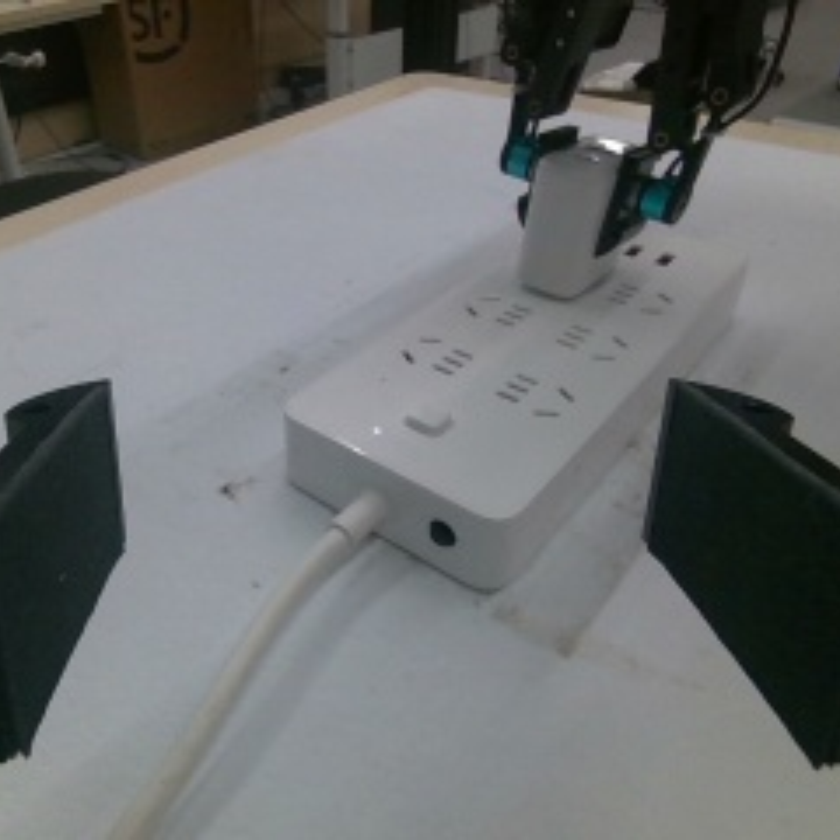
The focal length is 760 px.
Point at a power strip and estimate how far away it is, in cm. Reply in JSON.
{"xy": [474, 418], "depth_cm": 24.3}
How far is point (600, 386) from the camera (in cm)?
25.5
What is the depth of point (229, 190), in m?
0.488
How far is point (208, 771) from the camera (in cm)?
18.4
